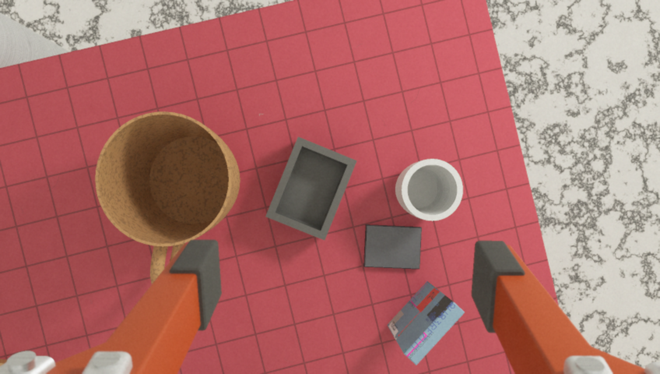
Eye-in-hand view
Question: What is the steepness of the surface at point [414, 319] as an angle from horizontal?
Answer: 90 degrees

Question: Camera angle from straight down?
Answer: 3 degrees

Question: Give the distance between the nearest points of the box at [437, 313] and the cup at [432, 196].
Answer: 0.060 metres

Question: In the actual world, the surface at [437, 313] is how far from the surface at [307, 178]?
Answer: 0.165 metres

